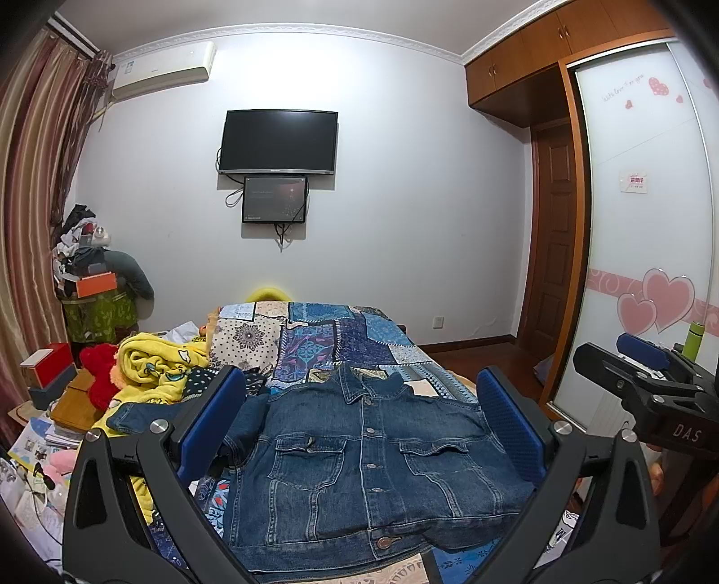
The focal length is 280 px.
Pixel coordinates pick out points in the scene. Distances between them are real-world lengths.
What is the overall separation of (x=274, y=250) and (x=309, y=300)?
405 mm

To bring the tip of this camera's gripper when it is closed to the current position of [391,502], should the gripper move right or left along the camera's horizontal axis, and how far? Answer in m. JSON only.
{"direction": "right", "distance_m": 0.035}

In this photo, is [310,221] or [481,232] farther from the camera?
[481,232]

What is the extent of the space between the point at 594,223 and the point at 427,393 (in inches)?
46.46

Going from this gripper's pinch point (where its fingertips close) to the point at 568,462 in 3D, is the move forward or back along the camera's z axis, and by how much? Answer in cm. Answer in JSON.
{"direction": "back", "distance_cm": 8.1}

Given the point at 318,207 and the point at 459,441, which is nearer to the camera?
the point at 459,441

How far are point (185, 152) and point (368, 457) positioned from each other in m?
1.926

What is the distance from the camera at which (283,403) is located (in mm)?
555

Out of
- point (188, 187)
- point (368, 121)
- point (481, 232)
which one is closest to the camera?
point (188, 187)

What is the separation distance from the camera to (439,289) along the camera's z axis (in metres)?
2.056

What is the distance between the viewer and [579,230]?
1.014 m

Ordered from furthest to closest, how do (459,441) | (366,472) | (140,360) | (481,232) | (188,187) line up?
(481,232), (188,187), (140,360), (459,441), (366,472)

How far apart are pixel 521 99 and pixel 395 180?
1.206 metres

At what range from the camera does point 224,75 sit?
1.305 meters

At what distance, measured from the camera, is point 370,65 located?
5.037 feet

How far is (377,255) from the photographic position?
187.2 centimetres

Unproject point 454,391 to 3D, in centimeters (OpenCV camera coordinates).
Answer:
(24.4, 26.3, 65.2)

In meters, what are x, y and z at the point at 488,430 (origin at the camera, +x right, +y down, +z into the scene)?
(0.260, 0.286, 0.466)

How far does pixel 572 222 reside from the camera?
1.607m

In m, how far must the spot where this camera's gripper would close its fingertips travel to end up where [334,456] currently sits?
0.379

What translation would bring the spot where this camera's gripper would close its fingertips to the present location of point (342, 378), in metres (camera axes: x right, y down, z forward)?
(-0.042, 0.171, 0.491)

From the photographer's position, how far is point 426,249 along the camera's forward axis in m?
1.953

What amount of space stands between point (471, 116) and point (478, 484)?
2.397 metres

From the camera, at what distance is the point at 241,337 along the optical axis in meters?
0.825

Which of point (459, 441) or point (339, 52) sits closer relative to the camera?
point (459, 441)

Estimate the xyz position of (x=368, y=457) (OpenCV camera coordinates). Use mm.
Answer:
(14, 286, 408)

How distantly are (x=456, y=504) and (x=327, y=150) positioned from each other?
1.765m
